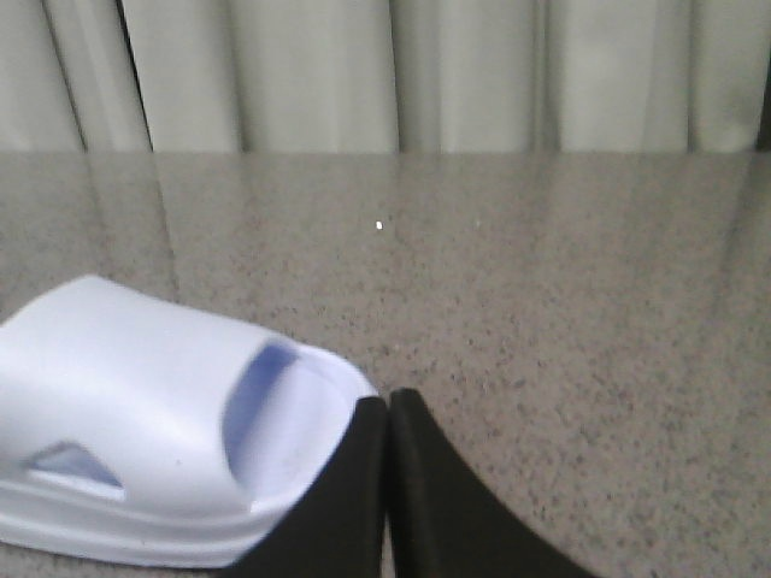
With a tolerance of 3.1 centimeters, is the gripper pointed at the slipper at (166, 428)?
no

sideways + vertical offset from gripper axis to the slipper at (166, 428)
left: 67 millimeters, down: 34 millimeters

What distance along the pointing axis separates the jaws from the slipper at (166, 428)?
53 millimeters

